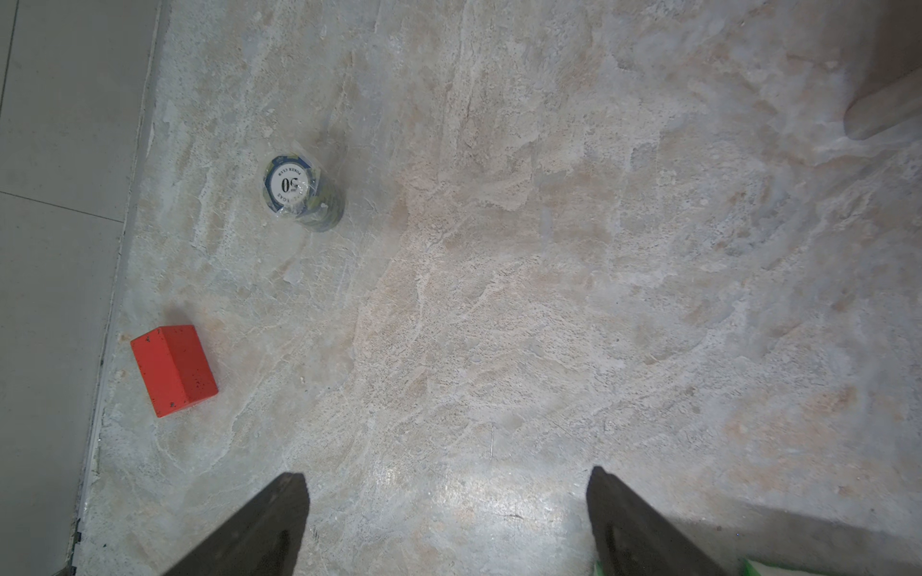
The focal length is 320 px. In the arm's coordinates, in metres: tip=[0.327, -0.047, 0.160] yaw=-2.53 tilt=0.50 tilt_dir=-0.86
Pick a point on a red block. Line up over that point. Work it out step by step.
Red block: at (174, 368)
Where the gripper would land: (460, 377)
Offset right in the image ~ -0.207 m
Offset up in the image ~ 0.011 m
Image right, in the arm's axes = (cos(yaw), sin(yaw)) = (cos(-2.53), sin(-2.53)) = (-0.819, -0.574)
Image up, in the arm's axes = (-sin(yaw), cos(yaw)) = (0.574, -0.819)
Move = offset right * image right + offset up * image up = -0.207 * (-0.819, -0.574) + 0.011 * (0.574, -0.819) = (0.176, 0.110) m
New position = tip + move = (0.327, -0.047) + (0.176, 0.110) = (0.503, 0.063) m
Distance to move = sqrt(0.176**2 + 0.110**2) = 0.208 m
Lined up before the move (within 0.02 m)? 0.208 >= 0.02, so no
